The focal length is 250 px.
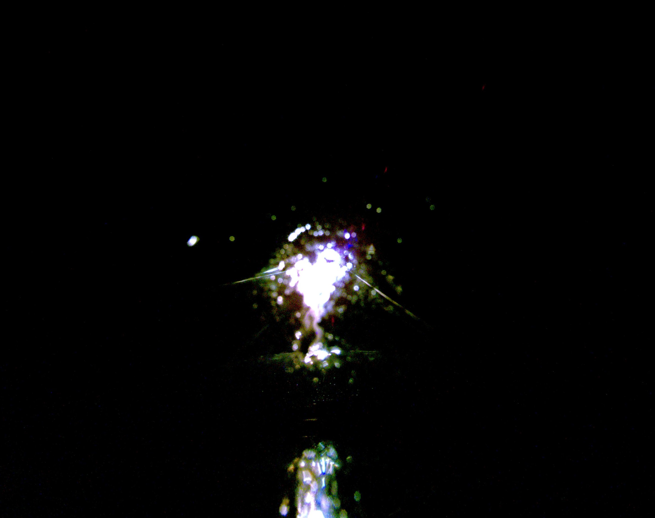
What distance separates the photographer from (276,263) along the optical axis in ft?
114

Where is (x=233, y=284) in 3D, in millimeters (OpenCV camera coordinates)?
(-7137, 1909, 17717)

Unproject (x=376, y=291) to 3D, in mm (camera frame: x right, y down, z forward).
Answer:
(2141, 1593, 11725)

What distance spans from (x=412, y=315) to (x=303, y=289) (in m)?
7.45

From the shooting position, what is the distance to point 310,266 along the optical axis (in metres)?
34.0

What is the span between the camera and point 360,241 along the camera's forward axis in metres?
24.6

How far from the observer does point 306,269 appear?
34.3 m

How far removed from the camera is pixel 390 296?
9.59 meters

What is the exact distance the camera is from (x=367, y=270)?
29.1 m

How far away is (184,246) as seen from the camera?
77.5 m

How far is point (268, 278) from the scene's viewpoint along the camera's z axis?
23145mm

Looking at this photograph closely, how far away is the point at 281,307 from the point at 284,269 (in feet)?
99.3

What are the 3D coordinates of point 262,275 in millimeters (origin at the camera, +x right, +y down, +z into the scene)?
(-7219, 1868, 25474)

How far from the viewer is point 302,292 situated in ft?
39.7
